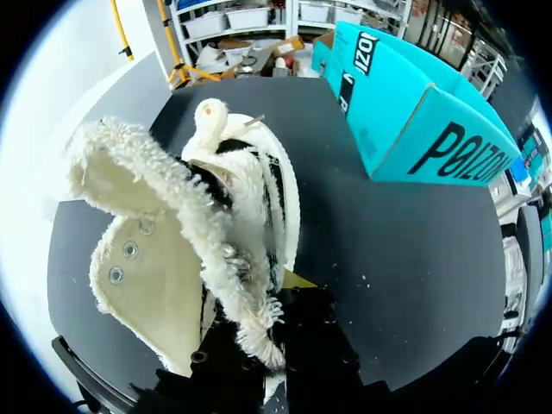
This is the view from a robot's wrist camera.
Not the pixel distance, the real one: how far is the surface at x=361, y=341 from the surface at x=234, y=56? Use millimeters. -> 2311 millimetres
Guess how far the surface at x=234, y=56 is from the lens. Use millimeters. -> 1485 millimetres
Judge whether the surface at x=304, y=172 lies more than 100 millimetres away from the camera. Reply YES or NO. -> YES
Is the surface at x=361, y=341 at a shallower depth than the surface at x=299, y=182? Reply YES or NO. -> YES
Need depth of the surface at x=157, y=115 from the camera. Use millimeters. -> 305 millimetres
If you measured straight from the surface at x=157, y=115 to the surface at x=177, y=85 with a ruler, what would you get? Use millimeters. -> 1853 millimetres
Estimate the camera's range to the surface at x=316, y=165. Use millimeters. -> 230 millimetres
